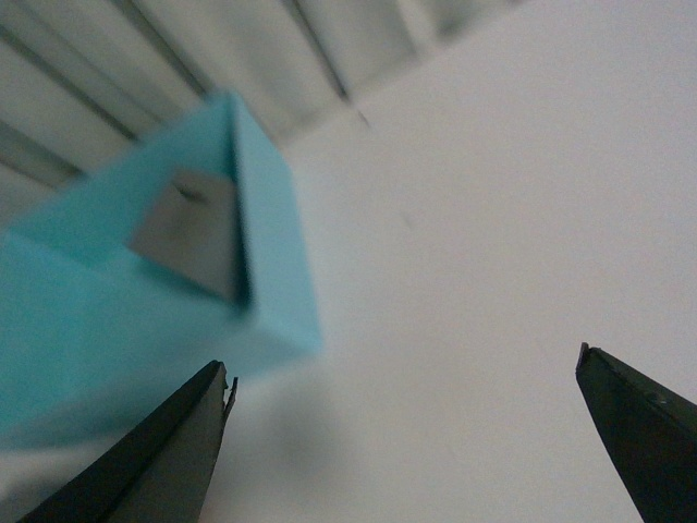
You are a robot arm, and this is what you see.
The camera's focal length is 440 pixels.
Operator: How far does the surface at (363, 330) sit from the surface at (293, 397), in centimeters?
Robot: 7.9 centimeters
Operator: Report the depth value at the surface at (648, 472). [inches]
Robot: 3.2 inches
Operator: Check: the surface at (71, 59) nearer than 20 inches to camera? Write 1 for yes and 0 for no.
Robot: 1
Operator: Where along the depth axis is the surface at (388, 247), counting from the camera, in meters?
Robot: 0.373 meters
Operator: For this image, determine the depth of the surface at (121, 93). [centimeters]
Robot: 38.4 centimeters
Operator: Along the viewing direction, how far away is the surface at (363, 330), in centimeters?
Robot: 35.1 centimeters
